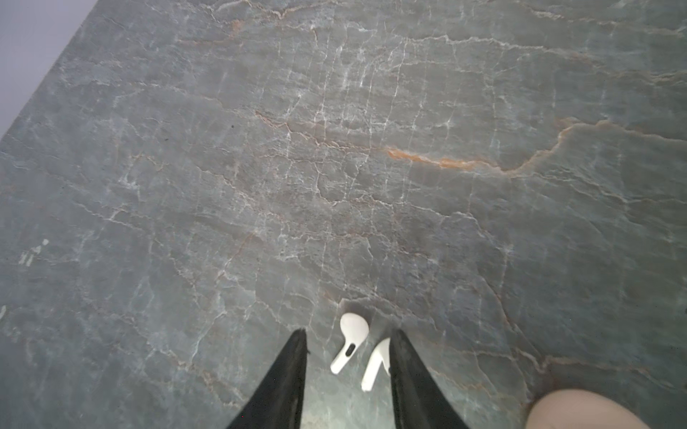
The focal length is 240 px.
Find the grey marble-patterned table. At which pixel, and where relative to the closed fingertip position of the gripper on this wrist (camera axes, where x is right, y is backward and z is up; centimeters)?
(334, 148), offset (-0.8, -7.7, 8.9)

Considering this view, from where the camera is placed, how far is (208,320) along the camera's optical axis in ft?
0.55

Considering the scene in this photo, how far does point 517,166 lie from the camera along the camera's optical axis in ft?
0.46

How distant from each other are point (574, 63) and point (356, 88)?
0.440ft

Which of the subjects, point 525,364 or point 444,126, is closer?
point 525,364

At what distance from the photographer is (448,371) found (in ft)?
0.42

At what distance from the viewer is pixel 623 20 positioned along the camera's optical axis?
144 millimetres

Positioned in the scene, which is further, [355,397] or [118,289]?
[118,289]

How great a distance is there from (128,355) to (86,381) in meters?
0.04

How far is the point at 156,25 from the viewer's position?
252 millimetres

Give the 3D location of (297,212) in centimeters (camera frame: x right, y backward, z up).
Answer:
(-3.5, -16.8, -0.4)

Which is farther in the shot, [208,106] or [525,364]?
[208,106]

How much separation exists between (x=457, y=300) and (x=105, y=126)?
13.39 inches

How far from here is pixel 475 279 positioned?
13.4cm

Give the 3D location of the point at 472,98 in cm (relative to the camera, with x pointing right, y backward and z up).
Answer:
(8.0, -15.6, 6.5)

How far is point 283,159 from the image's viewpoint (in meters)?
0.18

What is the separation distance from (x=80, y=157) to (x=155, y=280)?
159 mm

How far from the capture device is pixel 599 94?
0.454 ft
